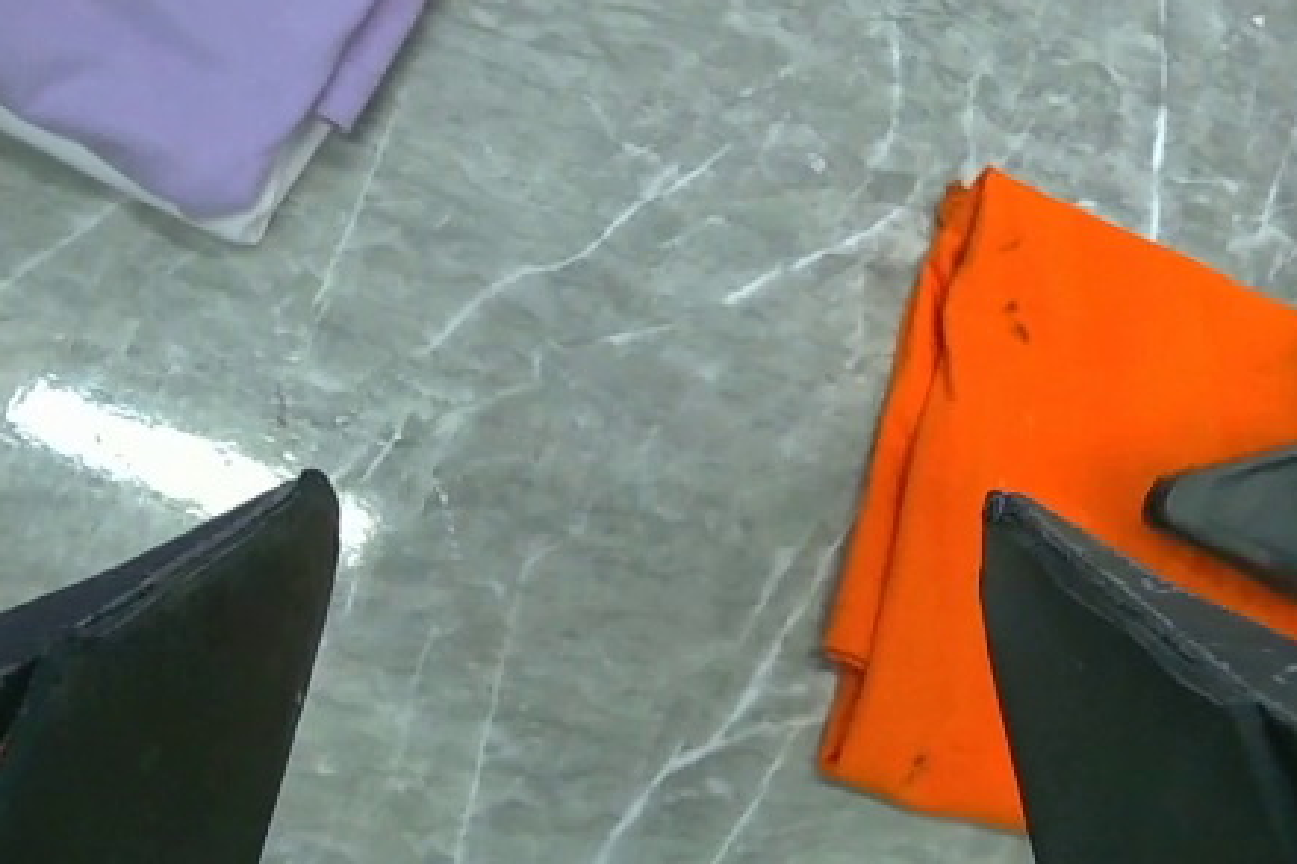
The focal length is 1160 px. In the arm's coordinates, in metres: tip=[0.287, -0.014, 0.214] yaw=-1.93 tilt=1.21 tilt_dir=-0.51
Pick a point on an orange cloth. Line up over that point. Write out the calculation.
Orange cloth: at (1074, 361)
Where the gripper would land: (415, 632)
Offset right in the image ≈ 0.214 m
Offset up in the image ≈ 0.099 m
Image right, in the arm's axes = (cos(yaw), sin(yaw)) = (cos(-1.93), sin(-1.93)) = (-0.352, -0.936)
Image up, in the arm's axes = (-sin(yaw), cos(yaw)) = (0.936, -0.352)
Move = offset right · image right + offset up · image up = 0.214 · (-0.352, -0.936) + 0.099 · (0.936, -0.352) = (0.017, -0.235) m
Goal = tip + move = (0.287, -0.014) + (0.017, -0.235) = (0.304, -0.249) m
Distance to move = √(0.017² + (-0.235)²) = 0.236 m
Lined up to begin with (within 0.02 m)? 0.236 ≥ 0.02, so no
